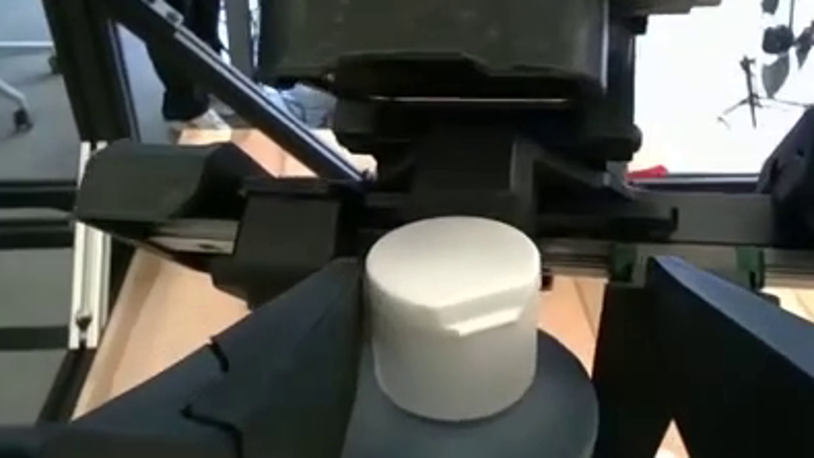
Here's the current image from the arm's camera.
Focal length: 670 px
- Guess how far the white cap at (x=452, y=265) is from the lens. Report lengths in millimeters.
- About 96 mm.
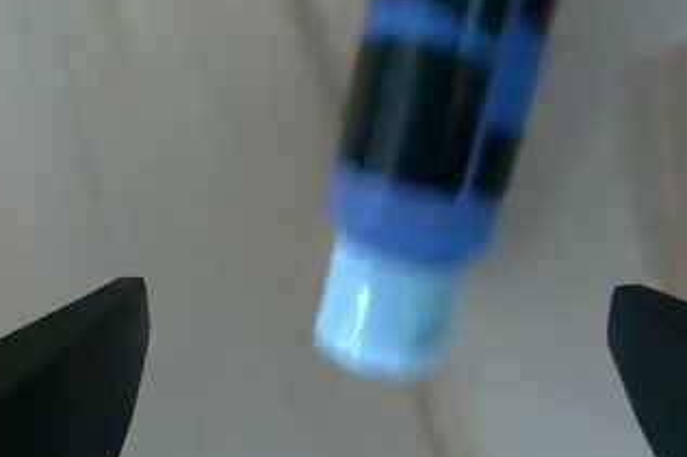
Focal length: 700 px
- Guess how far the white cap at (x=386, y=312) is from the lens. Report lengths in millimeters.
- About 128 mm.
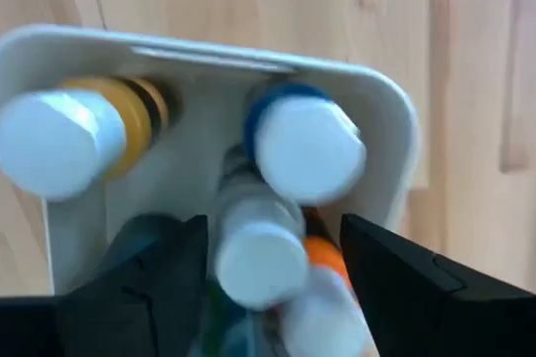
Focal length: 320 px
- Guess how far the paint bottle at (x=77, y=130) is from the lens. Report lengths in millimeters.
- About 81 mm.
